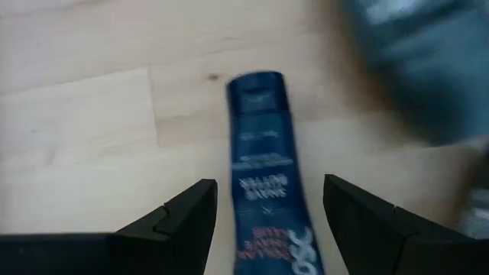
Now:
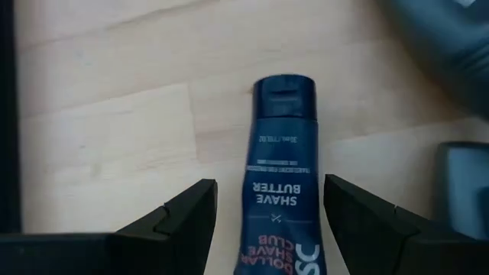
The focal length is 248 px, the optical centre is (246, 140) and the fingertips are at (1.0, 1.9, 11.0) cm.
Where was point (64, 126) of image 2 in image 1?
[13, 110]
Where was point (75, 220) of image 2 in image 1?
[29, 209]
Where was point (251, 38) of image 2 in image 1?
[210, 27]
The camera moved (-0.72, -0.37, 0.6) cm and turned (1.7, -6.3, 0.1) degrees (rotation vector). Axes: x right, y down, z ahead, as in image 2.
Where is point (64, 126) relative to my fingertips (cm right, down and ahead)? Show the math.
In image 1: (13, 110)
Lens distortion: small
Without the rotation = (13, 110) rotated by (-1.7, 6.3, -0.1) degrees = (60, 120)
Disparity in y = 120 - 126 = -6 px, too small to triangulate
Depth ≈ 14.9 cm
Right of the camera ≈ -11.1 cm
Down from the camera ≈ -0.8 cm
From the fingertips = (right, down, depth) - fingertips = (-11.1, -0.8, 14.9) - (1.0, 1.9, 11.0) = (-12.1, -2.7, 3.9) cm
Between the fingers? no
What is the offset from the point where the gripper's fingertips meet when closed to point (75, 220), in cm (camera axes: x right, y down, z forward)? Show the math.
In image 1: (29, 209)
Lens distortion: small
Without the rotation = (29, 209) rotated by (-1.7, 6.3, -0.1) degrees = (72, 211)
Disparity in y = 211 - 220 = -9 px, too small to triangulate
Depth ≈ 14.3 cm
Right of the camera ≈ -10.0 cm
Down from the camera ≈ 4.7 cm
From the fingertips = (right, down, depth) - fingertips = (-10.0, 4.7, 14.3) - (1.0, 1.9, 11.0) = (-11.0, 2.8, 3.3) cm
Between the fingers? no
